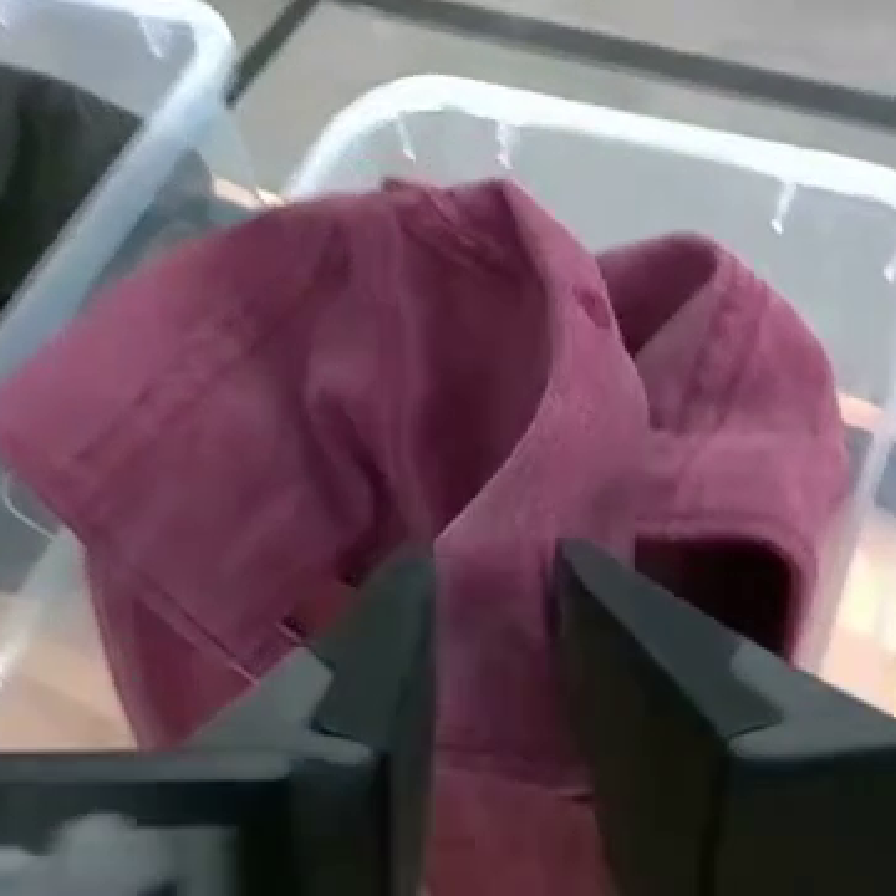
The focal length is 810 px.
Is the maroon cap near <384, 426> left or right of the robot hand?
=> left
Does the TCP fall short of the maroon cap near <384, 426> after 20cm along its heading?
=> no
